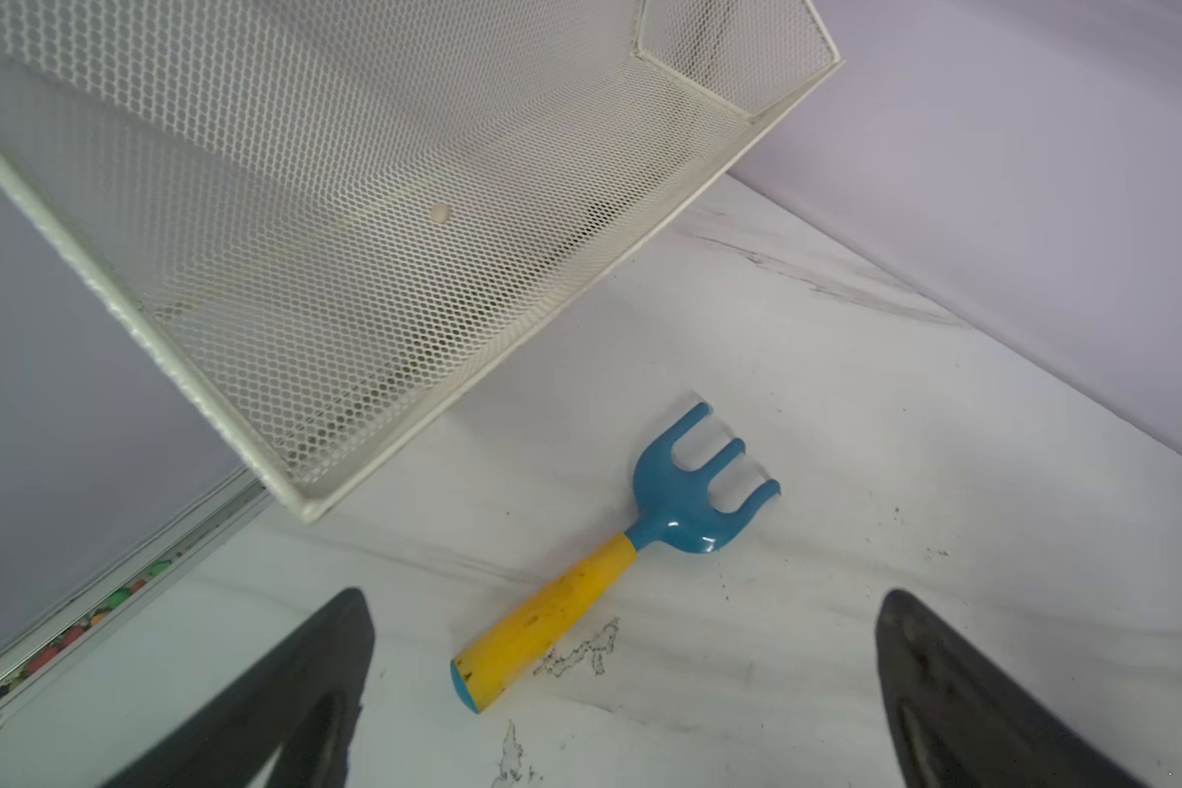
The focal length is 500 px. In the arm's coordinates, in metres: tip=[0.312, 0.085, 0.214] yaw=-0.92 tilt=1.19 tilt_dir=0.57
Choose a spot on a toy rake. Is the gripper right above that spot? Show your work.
Toy rake: pixel (610, 569)
Where the gripper would land: (547, 725)
Gap right in the picture ≈ 0.025 m
Gap up in the picture ≈ 0.060 m
Picture right, in the arm's axes = (cos(yaw), sin(yaw)) = (cos(-0.92), sin(-0.92)) = (0.606, -0.796)
Picture up, in the arm's axes = (-sin(yaw), cos(yaw)) = (0.796, 0.606)
Move = gap right × picture right + gap up × picture up = 0.025 × (0.606, -0.796) + 0.060 × (0.796, 0.606) = (0.063, 0.016) m
New position = tip + move = (0.312, 0.085) + (0.063, 0.016) = (0.375, 0.101) m
Distance to move = √(0.063² + 0.016²) = 0.065 m
Lined up (within 0.02 m)? 0.065 ≥ 0.02, so no
